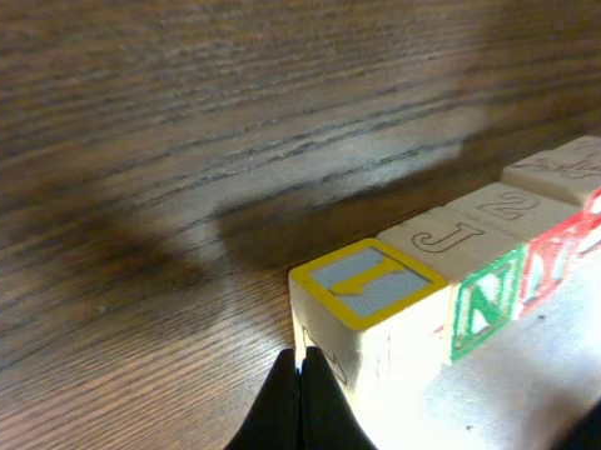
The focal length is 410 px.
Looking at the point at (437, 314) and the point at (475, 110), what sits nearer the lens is the point at (437, 314).
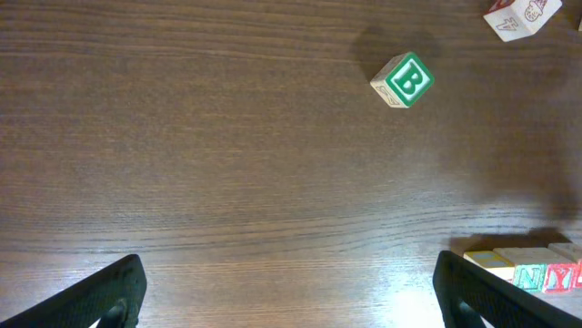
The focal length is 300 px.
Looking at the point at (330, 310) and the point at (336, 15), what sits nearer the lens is the point at (336, 15).
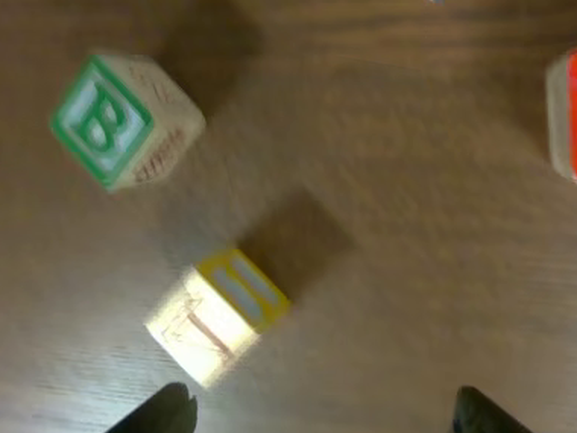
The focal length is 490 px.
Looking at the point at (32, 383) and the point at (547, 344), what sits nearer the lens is the point at (547, 344).
